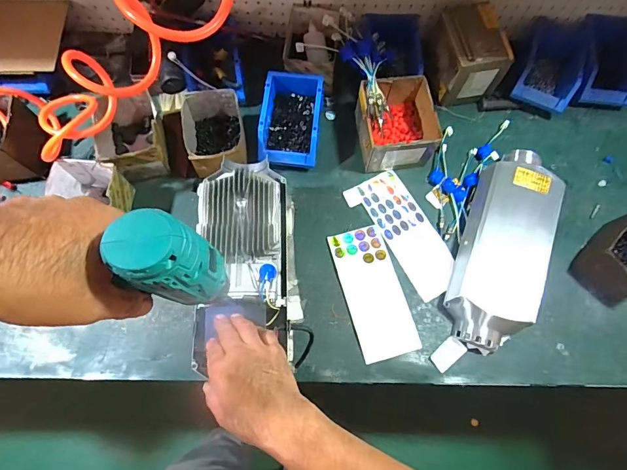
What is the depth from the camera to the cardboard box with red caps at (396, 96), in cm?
77.4
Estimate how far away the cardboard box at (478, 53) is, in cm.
80.1
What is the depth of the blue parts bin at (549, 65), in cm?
82.4
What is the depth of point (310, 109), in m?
0.74
